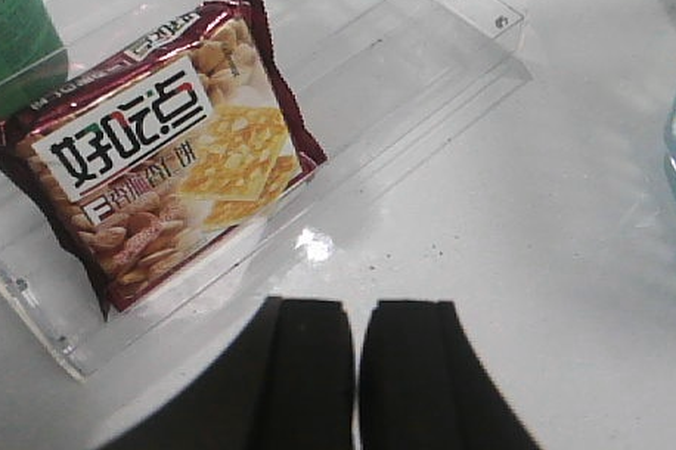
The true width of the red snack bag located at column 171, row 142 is 137 millimeters.
